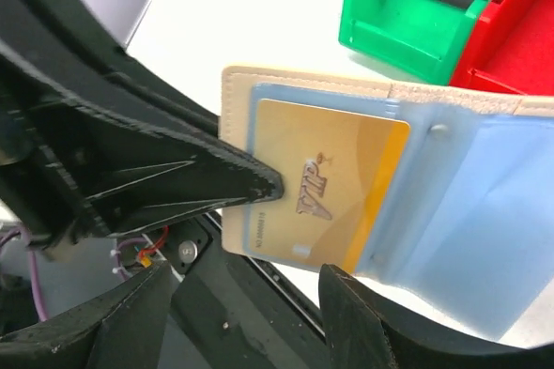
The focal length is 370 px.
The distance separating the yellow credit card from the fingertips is 0.056 metres.
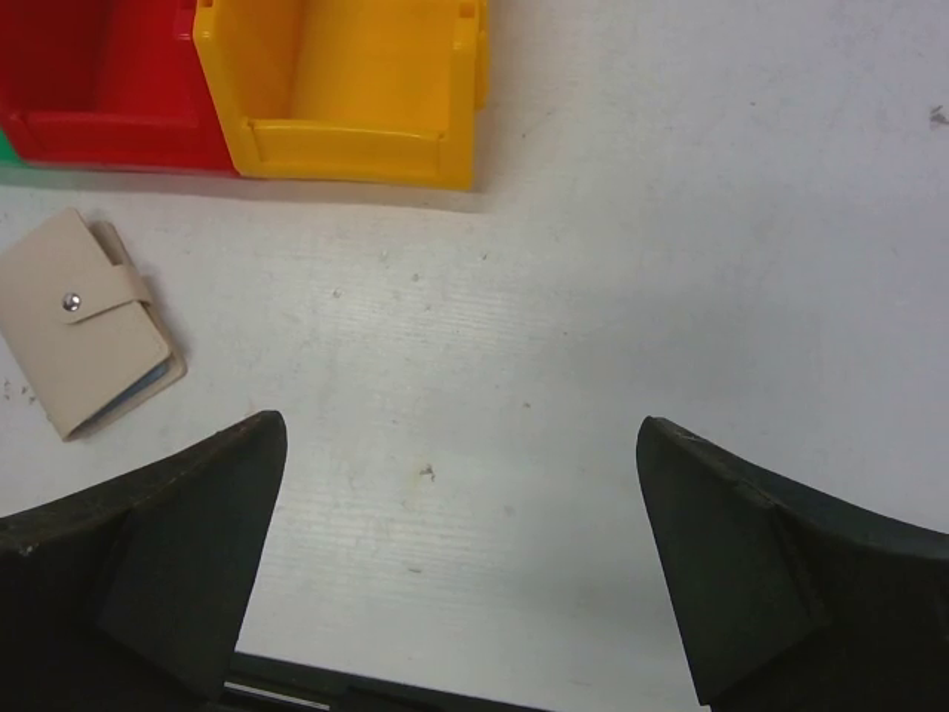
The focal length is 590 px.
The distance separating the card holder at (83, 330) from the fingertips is 0.258 metres.
